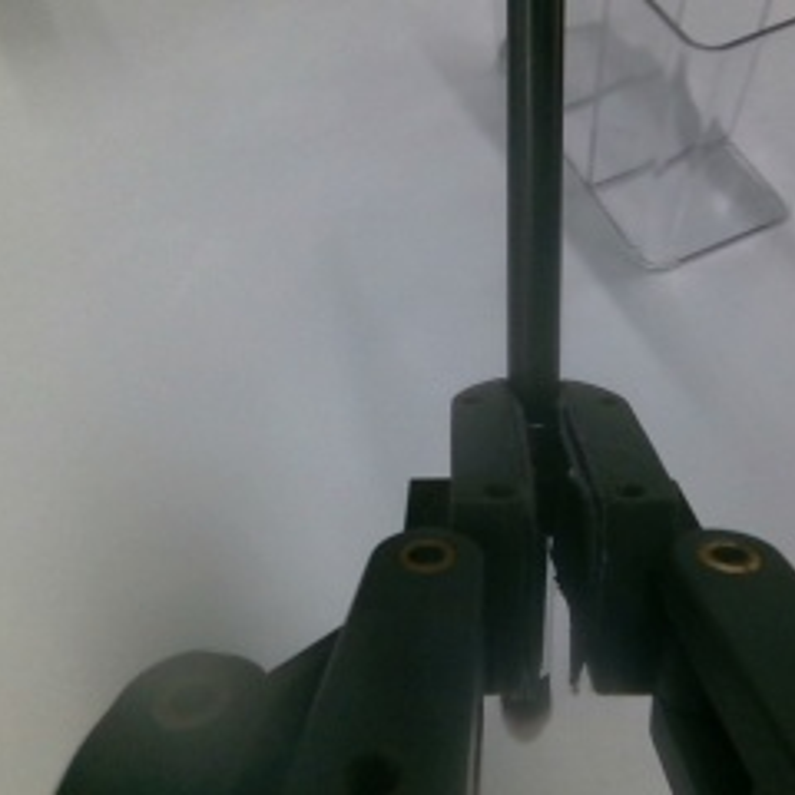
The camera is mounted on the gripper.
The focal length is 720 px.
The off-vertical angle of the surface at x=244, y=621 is 90 deg.
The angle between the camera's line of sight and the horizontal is 60 deg.
